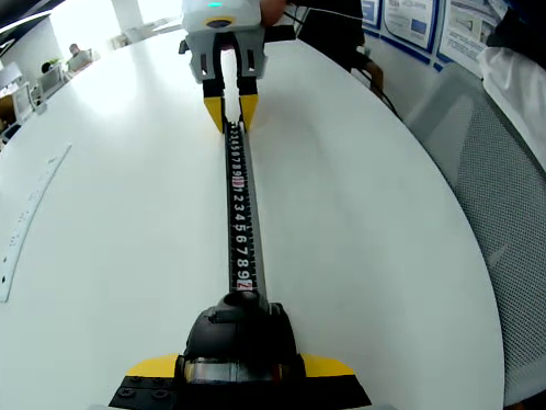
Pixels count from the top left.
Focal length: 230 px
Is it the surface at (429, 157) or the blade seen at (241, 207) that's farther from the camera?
the surface at (429, 157)
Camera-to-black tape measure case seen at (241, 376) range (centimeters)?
6.2 cm
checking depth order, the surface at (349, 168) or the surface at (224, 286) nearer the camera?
the surface at (224, 286)
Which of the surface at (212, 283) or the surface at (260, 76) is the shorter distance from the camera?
the surface at (212, 283)
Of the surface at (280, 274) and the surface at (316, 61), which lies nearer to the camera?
the surface at (280, 274)
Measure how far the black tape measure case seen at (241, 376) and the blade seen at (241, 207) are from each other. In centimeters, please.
15.0 cm
